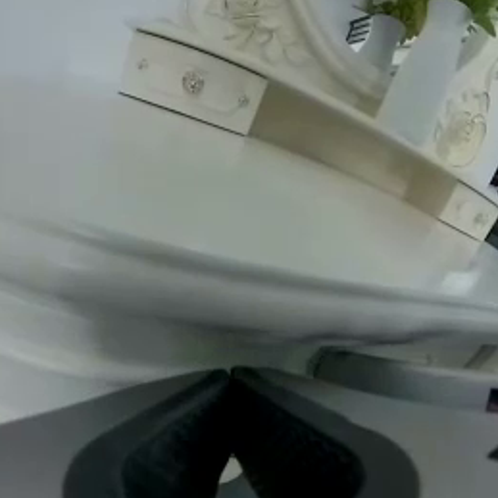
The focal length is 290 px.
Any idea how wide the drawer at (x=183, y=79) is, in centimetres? Approximately 7.3 centimetres
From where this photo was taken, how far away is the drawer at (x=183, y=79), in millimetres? Approximately 309 millimetres
